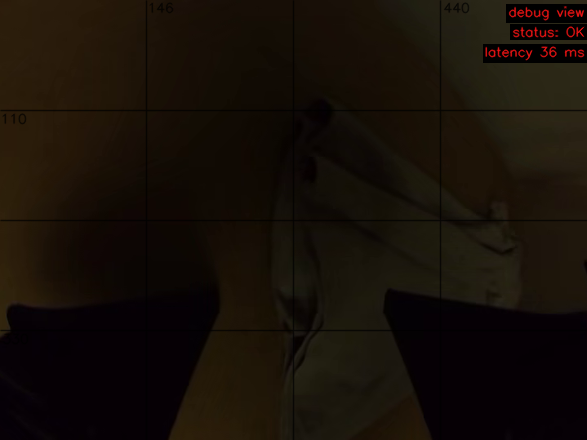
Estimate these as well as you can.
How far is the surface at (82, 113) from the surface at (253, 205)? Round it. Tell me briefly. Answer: Roughly 9 cm in a straight line.
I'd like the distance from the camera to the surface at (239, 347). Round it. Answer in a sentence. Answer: Its depth is about 12 cm.
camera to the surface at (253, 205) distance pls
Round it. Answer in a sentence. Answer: It's roughly 13 cm from the lens.
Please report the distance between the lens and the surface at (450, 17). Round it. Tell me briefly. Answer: About 23 cm.
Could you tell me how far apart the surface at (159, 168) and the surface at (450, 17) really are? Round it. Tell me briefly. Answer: approx 35 cm
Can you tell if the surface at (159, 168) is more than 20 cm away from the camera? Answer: no
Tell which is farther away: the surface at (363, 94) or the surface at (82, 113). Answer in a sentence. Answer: I think the surface at (363, 94).
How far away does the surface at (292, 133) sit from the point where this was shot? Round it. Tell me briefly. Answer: About 14 cm from the camera.
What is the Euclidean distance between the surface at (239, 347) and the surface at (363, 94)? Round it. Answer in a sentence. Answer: The distance is about 18 cm.
